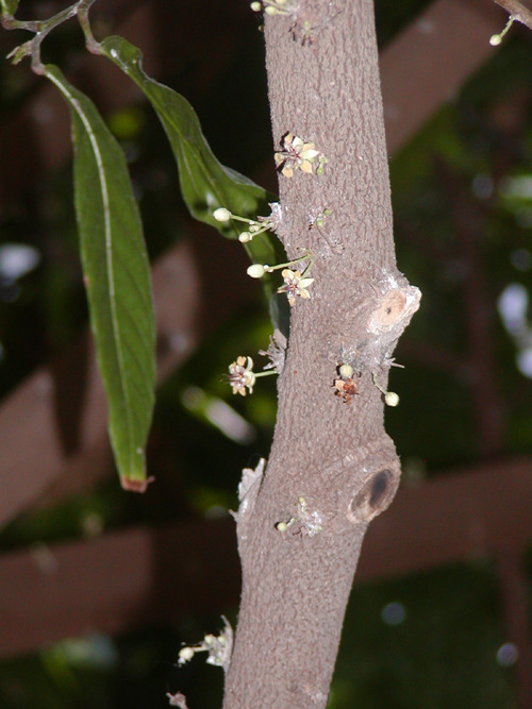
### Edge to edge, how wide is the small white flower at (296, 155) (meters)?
0.015 m

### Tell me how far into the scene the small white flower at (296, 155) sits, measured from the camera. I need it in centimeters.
41.1 cm

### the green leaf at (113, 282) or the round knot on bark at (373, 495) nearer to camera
the round knot on bark

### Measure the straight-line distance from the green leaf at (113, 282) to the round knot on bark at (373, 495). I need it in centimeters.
15.7 cm

